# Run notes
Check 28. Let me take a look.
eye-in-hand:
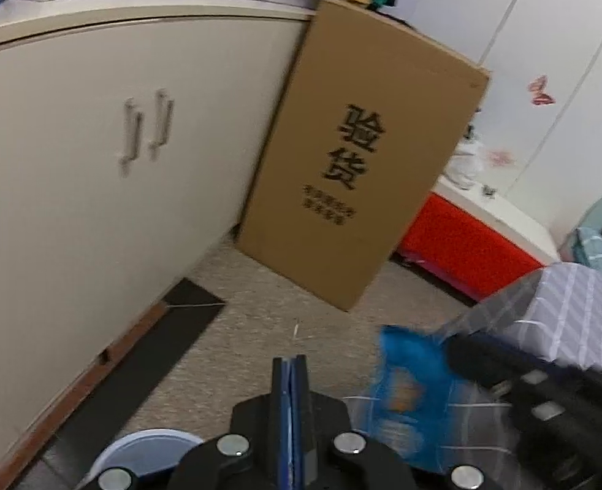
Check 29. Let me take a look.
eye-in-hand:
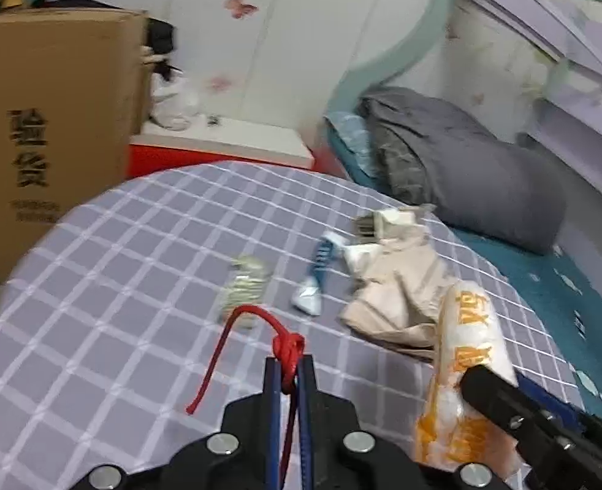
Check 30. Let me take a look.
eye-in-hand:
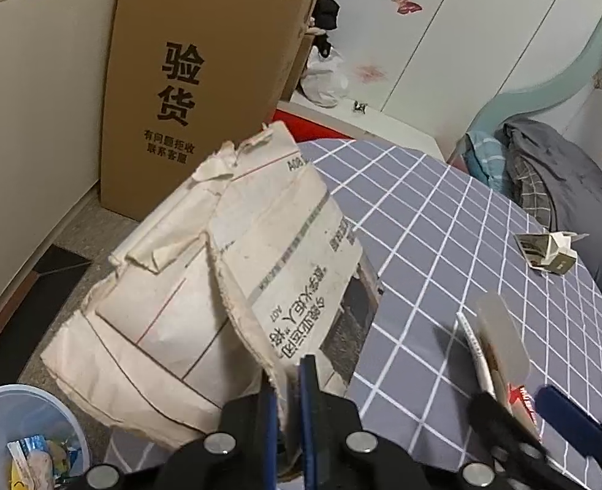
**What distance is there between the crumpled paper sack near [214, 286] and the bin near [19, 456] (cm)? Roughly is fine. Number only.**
75

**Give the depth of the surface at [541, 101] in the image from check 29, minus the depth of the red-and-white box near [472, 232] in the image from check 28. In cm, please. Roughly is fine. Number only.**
46

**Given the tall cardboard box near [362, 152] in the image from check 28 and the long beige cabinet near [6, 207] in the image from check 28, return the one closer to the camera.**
long beige cabinet

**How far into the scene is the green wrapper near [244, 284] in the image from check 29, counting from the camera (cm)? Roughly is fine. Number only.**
30

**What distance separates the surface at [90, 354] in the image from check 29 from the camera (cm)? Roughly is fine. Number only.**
21

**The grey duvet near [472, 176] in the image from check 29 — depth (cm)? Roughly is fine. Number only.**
118

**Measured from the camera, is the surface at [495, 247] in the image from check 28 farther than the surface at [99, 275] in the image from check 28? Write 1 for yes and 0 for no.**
1

